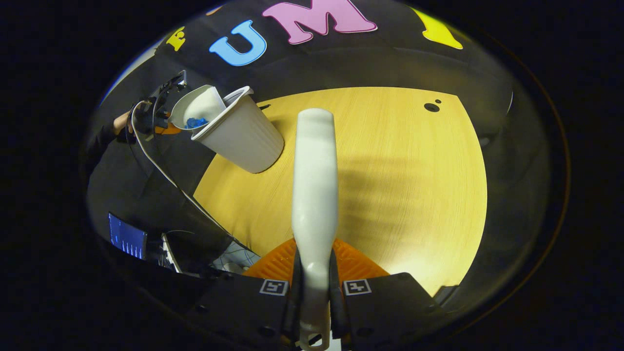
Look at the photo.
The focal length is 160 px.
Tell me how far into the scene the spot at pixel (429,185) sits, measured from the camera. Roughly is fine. 251 millimeters
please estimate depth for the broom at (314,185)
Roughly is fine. 109 millimeters
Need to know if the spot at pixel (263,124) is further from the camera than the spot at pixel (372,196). yes
